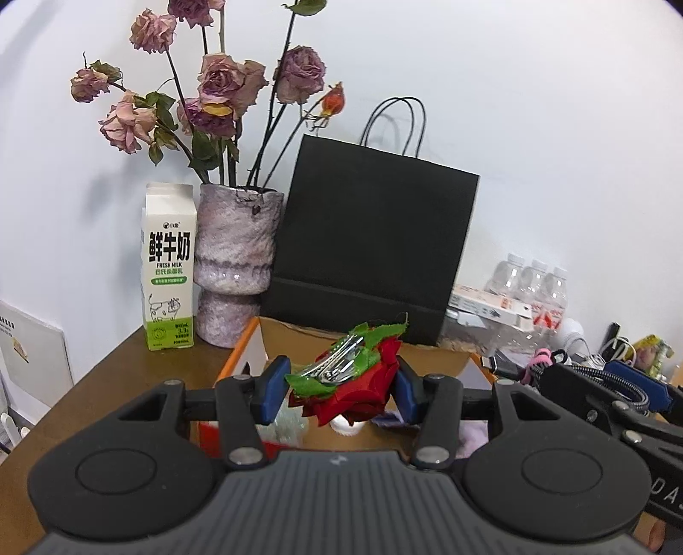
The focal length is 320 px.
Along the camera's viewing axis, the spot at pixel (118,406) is 27.7 cm out.
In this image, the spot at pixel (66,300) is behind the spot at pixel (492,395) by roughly 45.9 cm.
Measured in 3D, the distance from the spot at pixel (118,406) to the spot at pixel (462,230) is 48.5 cm.
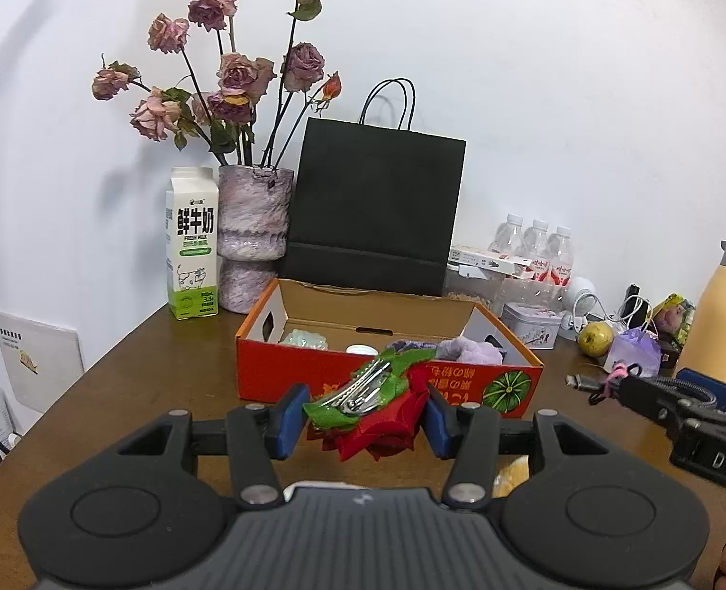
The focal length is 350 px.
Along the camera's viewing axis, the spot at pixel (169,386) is 33.8 cm out.
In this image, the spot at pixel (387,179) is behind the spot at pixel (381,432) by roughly 40.2 cm.
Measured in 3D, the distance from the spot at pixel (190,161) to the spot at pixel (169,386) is 45.2 cm.
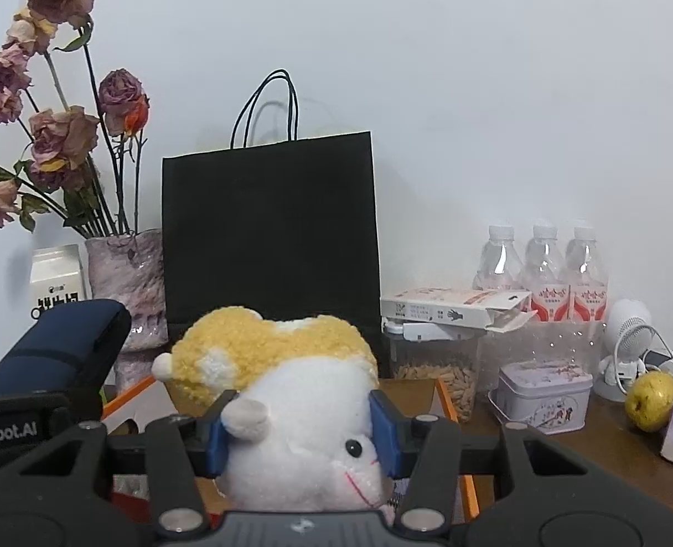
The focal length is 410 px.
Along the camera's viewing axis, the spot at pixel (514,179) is 49.6 cm out.
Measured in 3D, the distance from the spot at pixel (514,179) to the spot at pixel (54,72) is 61.1 cm.
